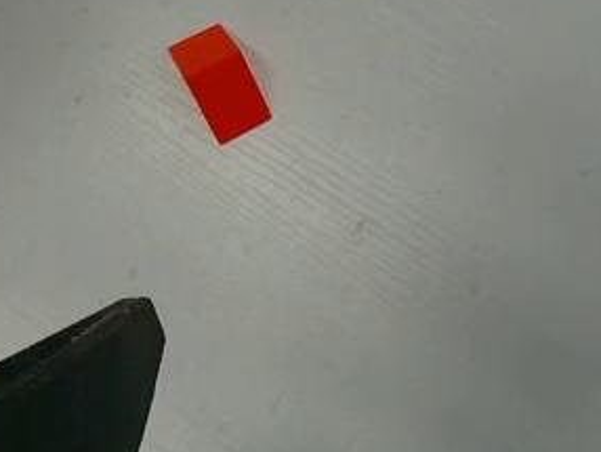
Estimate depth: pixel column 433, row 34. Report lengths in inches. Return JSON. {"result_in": 13.9}
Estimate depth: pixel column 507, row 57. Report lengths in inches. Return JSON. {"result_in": 13.8}
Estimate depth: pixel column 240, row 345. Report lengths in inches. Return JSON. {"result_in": 13.3}
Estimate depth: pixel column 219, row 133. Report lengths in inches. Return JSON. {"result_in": 13.6}
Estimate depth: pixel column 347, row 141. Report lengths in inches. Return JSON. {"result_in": 13.7}
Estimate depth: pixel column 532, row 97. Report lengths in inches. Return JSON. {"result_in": 13.6}
